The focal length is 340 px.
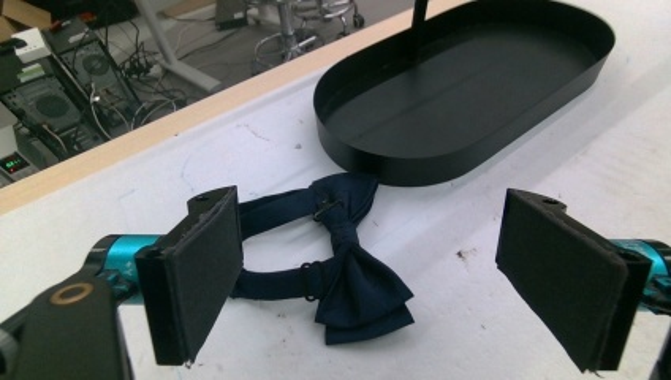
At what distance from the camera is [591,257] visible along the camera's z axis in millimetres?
69

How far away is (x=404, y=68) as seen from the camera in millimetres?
354

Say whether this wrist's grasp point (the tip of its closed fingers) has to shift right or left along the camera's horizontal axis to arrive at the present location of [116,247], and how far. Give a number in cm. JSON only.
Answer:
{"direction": "left", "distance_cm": 5.8}

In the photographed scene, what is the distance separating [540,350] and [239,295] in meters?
0.167

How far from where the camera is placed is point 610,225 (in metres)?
0.216

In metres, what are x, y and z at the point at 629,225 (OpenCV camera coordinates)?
(0.185, 0.022, 0.214)

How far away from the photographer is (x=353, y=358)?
182 mm

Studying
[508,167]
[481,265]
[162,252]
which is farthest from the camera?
[508,167]

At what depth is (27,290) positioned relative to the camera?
9.07 inches

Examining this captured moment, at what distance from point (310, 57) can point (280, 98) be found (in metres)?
0.113

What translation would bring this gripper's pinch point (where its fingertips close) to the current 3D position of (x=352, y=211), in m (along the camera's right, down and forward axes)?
(0.001, 0.007, 0.115)

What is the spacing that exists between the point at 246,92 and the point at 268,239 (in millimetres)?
219

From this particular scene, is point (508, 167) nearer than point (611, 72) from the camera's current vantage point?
Yes

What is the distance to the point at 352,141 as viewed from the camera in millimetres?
292

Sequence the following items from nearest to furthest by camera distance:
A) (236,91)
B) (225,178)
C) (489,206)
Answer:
(489,206) < (225,178) < (236,91)

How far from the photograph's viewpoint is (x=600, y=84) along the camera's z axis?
307 millimetres

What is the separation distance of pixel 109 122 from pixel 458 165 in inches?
58.95

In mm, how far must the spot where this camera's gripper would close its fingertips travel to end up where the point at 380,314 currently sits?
90

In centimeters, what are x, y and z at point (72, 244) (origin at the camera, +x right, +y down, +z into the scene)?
(-19.5, 4.0, 25.2)

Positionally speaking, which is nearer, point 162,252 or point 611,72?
point 162,252

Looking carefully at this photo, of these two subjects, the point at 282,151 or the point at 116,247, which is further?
the point at 282,151

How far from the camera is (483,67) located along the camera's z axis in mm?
342

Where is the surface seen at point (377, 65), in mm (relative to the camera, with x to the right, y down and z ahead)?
(42, -126, 347)

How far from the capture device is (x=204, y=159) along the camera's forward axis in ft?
0.974

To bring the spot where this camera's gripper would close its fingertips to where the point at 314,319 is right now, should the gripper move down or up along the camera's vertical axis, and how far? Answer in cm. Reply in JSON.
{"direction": "down", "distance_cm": 6.7}

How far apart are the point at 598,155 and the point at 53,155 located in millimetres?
1530

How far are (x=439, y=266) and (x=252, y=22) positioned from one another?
6.919 ft
